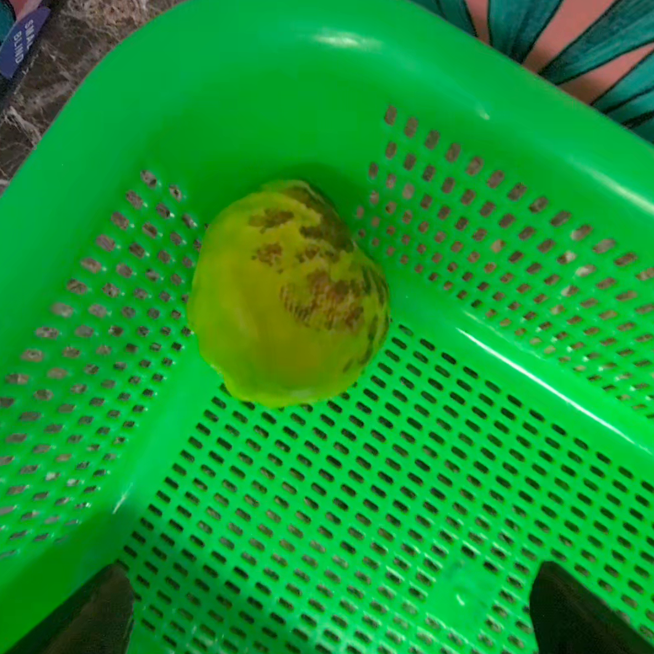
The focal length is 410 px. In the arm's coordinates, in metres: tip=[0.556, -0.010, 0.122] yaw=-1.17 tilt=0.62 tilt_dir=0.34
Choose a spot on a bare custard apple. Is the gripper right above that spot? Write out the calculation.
Bare custard apple: pixel (289, 292)
Spot straight below the gripper: (319, 505)
Offset right in the image ≈ -0.011 m
Offset up in the image ≈ 0.072 m
Image right, in the arm's axes = (cos(yaw), sin(yaw)) = (cos(-1.17), sin(-1.17)) = (0.390, -0.921)
Image up, in the arm's axes = (-sin(yaw), cos(yaw)) = (0.921, 0.390)
Move = offset right × image right + offset up × image up = -0.011 × (0.390, -0.921) + 0.072 × (0.921, 0.390) = (0.062, 0.038) m
Target = tip + move = (0.556, -0.010) + (0.062, 0.038) = (0.618, 0.028) m
Distance to move = √(0.062² + 0.038²) = 0.073 m
Lined up (within 0.02 m)? 0.073 ≥ 0.02, so no
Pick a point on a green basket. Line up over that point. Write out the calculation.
Green basket: pixel (323, 89)
Spot straight below the gripper: (319, 505)
Offset right in the image ≈ 0.000 m
Offset up in the image ≈ 0.127 m
Image right, in the arm's axes = (cos(yaw), sin(yaw)) = (cos(-1.17), sin(-1.17)) = (0.390, -0.921)
Image up, in the arm's axes = (-sin(yaw), cos(yaw)) = (0.921, 0.390)
Move = offset right × image right + offset up × image up = 0.000 × (0.390, -0.921) + 0.127 × (0.921, 0.390) = (0.117, 0.050) m
Target = tip + move = (0.556, -0.010) + (0.117, 0.050) = (0.673, 0.040) m
Distance to move = √(0.117² + 0.050²) = 0.127 m
Lined up already (within 0.02 m)? 0.127 ≥ 0.02, so no
